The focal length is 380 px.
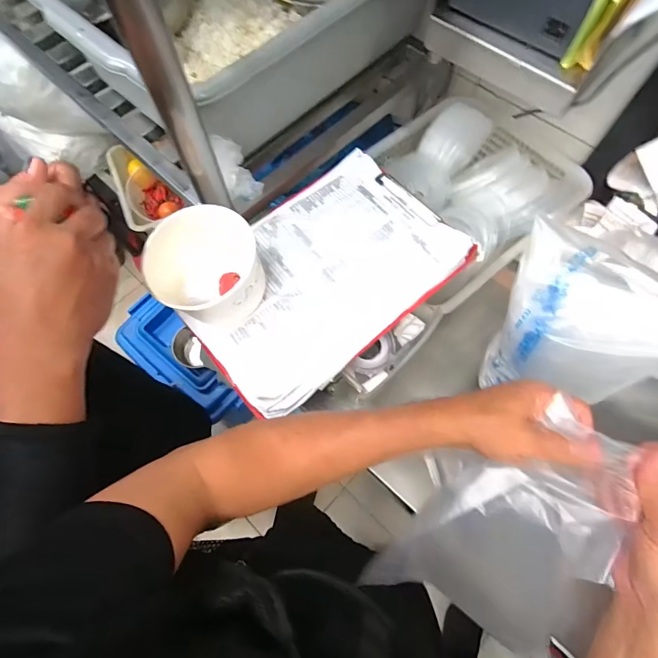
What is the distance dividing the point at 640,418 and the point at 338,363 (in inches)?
21.82

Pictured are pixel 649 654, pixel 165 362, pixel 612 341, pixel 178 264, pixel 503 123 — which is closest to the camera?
pixel 649 654

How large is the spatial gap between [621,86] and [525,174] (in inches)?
6.09

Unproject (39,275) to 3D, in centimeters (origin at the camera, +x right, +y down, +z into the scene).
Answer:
(-21.3, -3.9, 28.1)

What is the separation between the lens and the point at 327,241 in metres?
0.507

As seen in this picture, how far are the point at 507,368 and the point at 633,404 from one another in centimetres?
36.8

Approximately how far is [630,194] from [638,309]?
17.39 inches

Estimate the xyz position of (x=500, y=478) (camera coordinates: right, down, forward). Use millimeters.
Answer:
(143, 125, 318)

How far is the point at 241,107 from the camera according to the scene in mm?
452

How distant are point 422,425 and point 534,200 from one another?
1.576 feet

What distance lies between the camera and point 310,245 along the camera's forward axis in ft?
1.664

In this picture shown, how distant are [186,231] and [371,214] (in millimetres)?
242

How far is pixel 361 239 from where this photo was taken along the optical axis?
506 millimetres

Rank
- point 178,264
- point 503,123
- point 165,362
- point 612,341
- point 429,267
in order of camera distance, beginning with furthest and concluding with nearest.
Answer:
1. point 165,362
2. point 503,123
3. point 429,267
4. point 178,264
5. point 612,341

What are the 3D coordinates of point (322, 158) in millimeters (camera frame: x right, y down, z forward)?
(-10, -253, 568)

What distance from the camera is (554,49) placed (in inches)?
15.03

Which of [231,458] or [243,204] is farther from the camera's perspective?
[243,204]

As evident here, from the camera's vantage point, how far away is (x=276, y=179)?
0.538 meters

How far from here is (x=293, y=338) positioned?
1.504 ft

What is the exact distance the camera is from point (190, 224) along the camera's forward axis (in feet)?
1.353

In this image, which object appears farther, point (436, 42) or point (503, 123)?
point (503, 123)

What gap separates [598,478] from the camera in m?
0.306

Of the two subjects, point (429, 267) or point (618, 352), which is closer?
point (618, 352)
